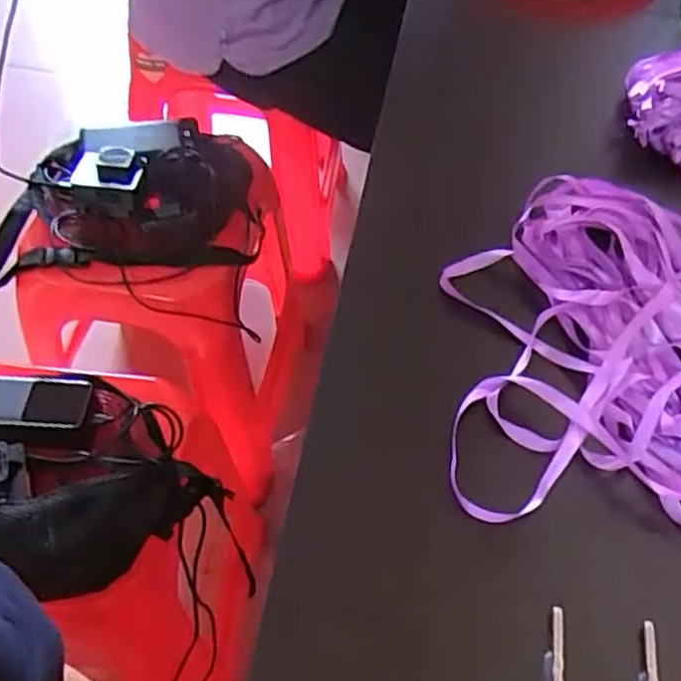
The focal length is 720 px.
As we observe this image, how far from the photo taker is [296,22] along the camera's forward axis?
1.048 meters

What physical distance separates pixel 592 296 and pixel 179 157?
25.29 inches

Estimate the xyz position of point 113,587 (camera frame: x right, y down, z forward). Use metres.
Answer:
(-0.203, 0.223, 0.654)

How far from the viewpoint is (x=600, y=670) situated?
35.5 cm

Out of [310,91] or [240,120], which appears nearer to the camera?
[310,91]

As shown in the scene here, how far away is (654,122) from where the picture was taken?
0.611 metres

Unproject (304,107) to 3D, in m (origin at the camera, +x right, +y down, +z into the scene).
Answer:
(-0.056, -0.366, 1.155)

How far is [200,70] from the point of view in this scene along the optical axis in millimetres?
1162

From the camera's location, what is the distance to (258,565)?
1169 mm

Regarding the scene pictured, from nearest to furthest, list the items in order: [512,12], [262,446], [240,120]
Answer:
[512,12]
[262,446]
[240,120]

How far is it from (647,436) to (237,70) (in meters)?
0.901

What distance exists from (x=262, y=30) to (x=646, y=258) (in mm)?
742

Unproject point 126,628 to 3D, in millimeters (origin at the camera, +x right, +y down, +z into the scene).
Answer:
(-200, 271, 679)

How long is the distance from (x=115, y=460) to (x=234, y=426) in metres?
0.390

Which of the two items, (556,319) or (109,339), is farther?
(109,339)

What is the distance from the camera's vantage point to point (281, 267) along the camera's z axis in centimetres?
133.0

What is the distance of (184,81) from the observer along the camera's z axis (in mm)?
1245

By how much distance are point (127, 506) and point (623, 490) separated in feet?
1.469

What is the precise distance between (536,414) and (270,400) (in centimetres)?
79.7

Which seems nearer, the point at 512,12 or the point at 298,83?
the point at 512,12

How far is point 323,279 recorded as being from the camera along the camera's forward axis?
1.635 meters

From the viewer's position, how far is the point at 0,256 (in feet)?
3.150

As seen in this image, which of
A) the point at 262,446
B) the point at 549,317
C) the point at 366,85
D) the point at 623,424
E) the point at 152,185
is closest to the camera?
the point at 623,424
